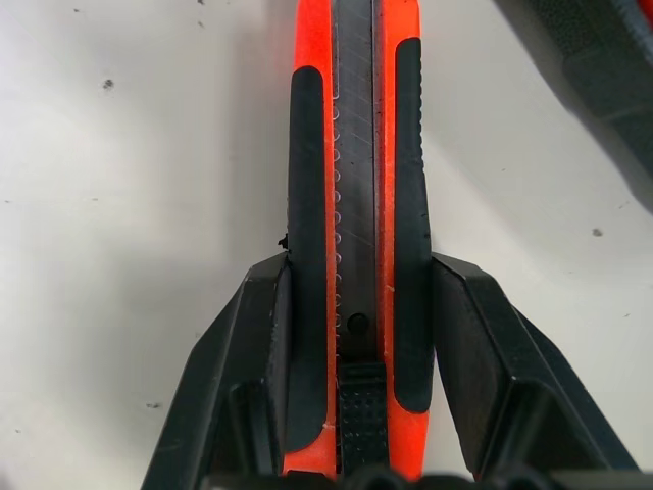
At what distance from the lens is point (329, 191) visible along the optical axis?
8.9 cm

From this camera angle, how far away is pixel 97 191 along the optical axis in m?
0.097

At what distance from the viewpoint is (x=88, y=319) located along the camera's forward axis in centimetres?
9.7

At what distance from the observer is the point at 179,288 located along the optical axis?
9.8 cm

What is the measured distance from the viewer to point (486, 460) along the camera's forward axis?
6.8cm

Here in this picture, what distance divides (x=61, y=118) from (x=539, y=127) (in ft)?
0.395

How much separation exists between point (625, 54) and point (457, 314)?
0.224 ft

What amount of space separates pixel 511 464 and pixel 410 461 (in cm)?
3.2

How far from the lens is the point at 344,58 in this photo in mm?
97

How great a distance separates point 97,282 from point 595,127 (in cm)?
13.5

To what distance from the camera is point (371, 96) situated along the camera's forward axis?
3.82 inches

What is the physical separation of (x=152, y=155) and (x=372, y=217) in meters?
0.055

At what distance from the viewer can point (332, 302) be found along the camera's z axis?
0.291ft

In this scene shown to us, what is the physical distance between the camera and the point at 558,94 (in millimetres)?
106

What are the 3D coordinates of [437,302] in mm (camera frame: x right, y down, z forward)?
(24, 12, 89)

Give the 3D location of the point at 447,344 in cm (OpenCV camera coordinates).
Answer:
(2.5, 2.0, 8.4)

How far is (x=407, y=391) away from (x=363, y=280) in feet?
0.088

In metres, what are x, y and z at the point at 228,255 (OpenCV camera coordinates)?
(-0.024, 0.002, 0.097)
